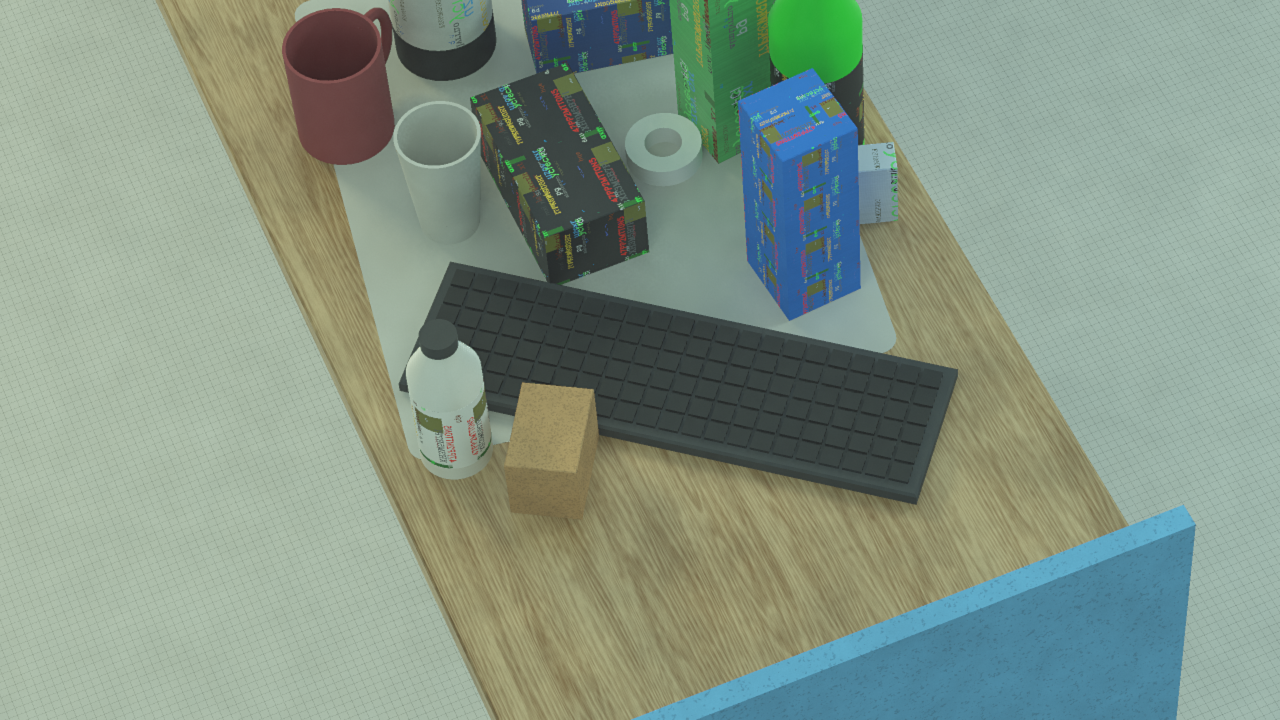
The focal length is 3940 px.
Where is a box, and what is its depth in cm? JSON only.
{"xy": [551, 451], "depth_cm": 308.5}
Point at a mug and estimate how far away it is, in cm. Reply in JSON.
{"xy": [340, 83], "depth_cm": 327.2}
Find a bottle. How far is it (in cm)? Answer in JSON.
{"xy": [449, 403], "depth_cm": 307.2}
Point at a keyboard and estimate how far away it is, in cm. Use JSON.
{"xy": [705, 382], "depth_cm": 317.6}
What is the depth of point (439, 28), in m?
3.35
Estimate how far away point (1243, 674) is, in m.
3.95
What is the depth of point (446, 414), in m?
3.08
